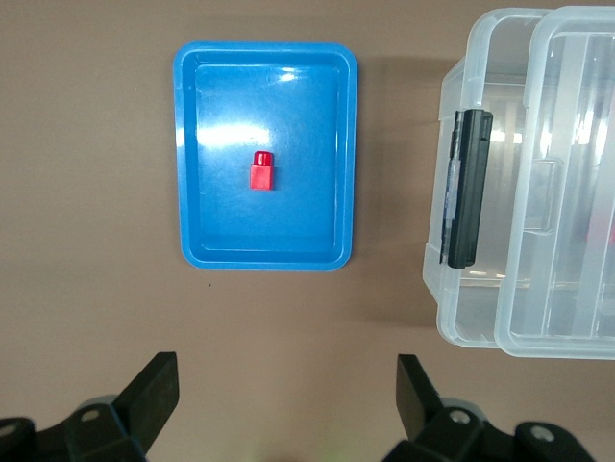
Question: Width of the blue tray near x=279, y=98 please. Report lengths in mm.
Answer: 263

